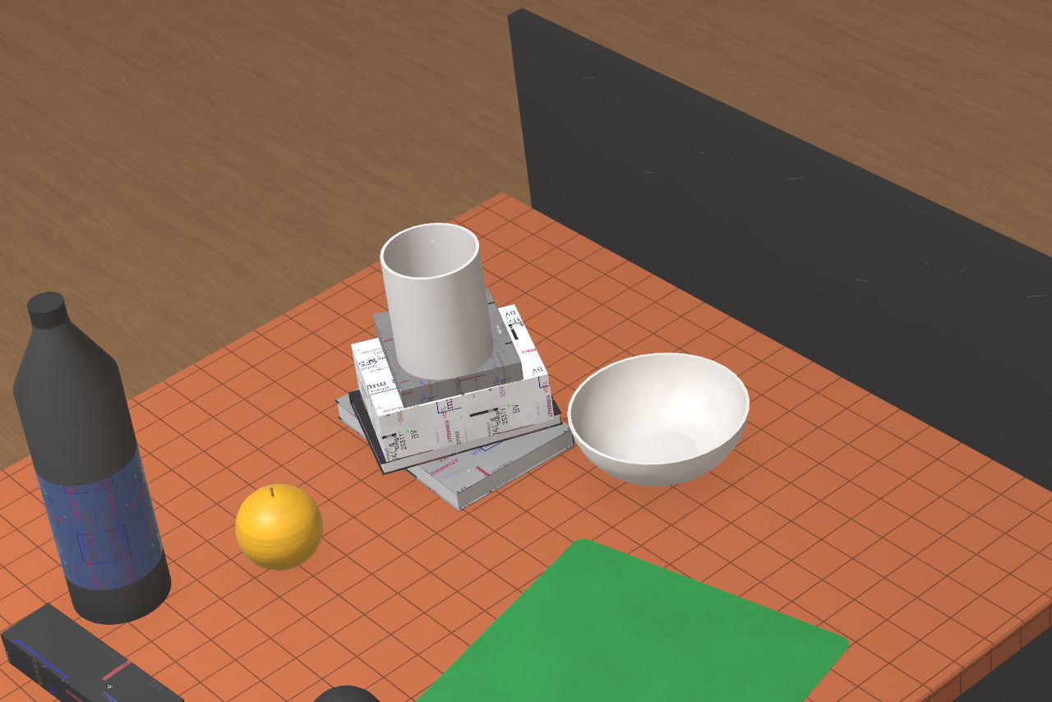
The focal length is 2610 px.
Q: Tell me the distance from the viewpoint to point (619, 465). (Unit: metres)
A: 2.28 m
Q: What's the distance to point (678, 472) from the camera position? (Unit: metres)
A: 2.27 m
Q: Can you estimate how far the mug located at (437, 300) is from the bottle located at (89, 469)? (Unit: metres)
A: 0.33 m
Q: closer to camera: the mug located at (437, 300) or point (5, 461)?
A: the mug located at (437, 300)
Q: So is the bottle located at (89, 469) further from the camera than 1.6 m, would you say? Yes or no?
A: yes
